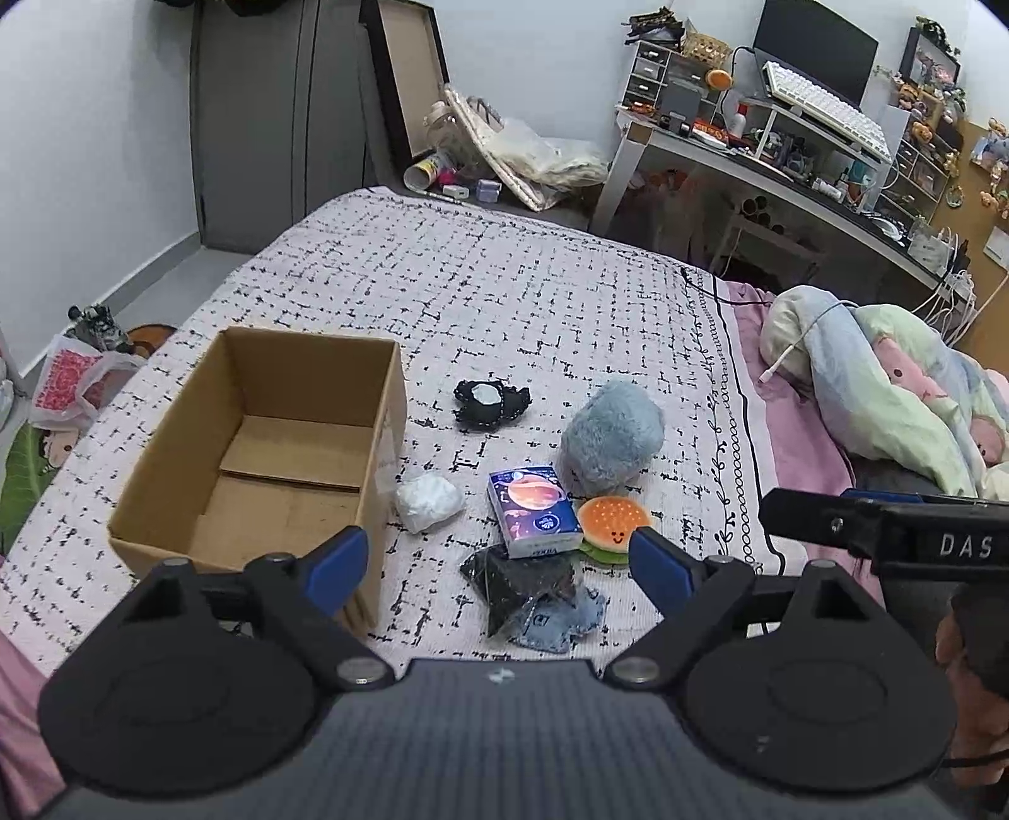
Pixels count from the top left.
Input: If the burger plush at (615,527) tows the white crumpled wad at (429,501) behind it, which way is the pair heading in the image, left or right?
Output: right
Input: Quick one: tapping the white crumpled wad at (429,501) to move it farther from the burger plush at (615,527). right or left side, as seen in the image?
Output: right
